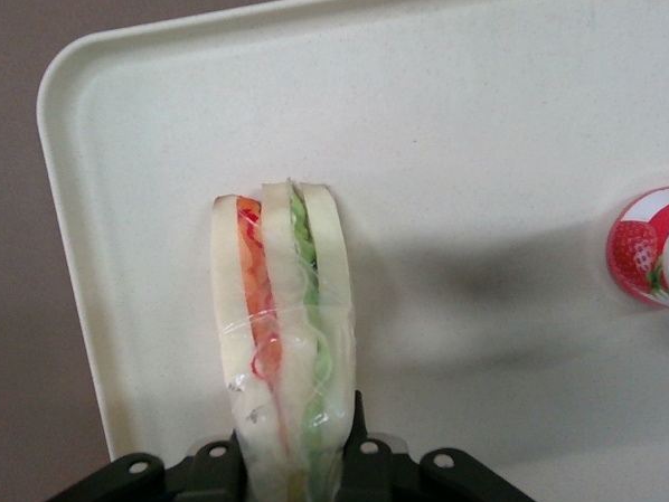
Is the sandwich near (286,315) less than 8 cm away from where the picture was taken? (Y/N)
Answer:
N
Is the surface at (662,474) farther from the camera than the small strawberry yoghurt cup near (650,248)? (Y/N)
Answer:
Y
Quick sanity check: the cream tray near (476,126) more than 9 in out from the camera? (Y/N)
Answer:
N
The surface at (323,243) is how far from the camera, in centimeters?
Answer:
17.0
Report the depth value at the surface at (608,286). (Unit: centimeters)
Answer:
18.4
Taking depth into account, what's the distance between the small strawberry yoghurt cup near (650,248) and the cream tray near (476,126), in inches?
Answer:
3.1
